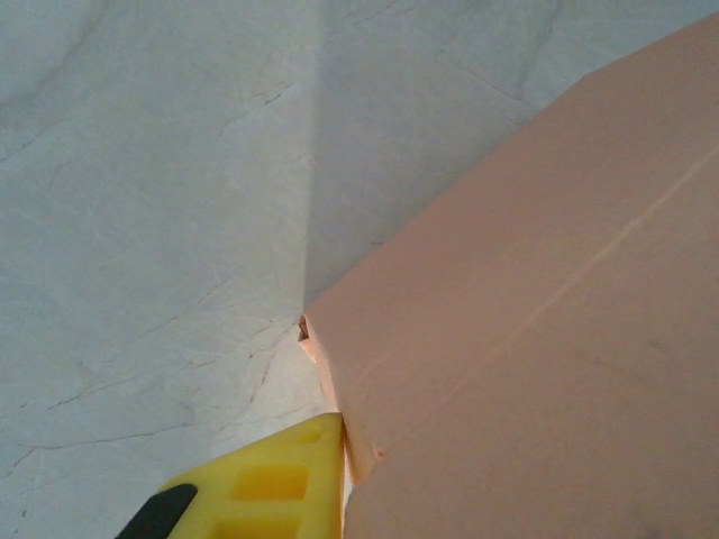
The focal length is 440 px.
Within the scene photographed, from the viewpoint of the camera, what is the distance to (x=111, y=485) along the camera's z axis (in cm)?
18.0

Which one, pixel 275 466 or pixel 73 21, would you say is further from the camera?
pixel 73 21

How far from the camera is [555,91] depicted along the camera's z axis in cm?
20.7

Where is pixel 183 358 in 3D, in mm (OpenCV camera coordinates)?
(-71, 37, 184)

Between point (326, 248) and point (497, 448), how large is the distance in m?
0.140

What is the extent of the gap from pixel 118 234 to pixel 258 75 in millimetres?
89

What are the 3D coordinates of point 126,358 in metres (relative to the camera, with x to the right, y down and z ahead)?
(-0.094, 0.036, 0.181)

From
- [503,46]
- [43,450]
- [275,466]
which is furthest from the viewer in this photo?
[503,46]

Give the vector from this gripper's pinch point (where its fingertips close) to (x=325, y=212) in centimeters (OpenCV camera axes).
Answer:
(-1.3, -6.0, 10.0)

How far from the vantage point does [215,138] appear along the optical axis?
0.186 meters

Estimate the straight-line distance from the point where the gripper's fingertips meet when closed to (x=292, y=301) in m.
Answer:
0.104

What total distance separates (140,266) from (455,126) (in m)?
0.150

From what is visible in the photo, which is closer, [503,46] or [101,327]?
[101,327]

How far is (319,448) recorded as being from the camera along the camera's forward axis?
0.073 metres

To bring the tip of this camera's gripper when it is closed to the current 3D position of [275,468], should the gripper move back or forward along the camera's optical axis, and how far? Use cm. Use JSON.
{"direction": "back", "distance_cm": 2.3}

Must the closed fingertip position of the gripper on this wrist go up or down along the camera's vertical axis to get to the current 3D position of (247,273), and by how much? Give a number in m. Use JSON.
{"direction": "up", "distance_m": 0.034}

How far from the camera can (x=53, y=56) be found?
0.582 ft

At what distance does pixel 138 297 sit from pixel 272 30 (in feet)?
0.417

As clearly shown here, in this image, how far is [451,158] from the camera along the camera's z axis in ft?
0.658

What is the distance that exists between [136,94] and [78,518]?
17.5 centimetres

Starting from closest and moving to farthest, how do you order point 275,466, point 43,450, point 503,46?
point 275,466 → point 43,450 → point 503,46

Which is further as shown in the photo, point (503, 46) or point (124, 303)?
point (503, 46)

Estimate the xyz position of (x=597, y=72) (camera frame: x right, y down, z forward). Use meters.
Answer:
(0.115, -0.094, 0.206)

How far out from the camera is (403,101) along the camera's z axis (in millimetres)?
198

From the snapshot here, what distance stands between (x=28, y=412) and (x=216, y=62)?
0.535 ft

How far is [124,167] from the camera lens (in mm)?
181

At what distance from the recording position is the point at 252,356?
0.617 feet
